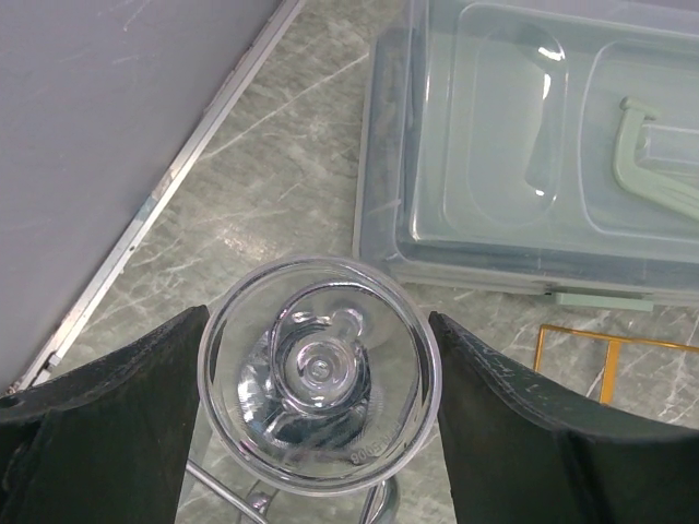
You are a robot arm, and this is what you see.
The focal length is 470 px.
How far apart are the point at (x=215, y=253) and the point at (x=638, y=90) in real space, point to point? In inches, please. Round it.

Approximately 15 inches

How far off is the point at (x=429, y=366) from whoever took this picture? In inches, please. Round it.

Approximately 6 inches

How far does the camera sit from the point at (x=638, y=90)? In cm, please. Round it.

Approximately 32 centimetres

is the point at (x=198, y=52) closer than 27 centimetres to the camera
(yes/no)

No

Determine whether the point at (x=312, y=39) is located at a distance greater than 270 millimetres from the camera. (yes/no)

Yes

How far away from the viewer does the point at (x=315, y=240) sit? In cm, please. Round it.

Approximately 50 centimetres

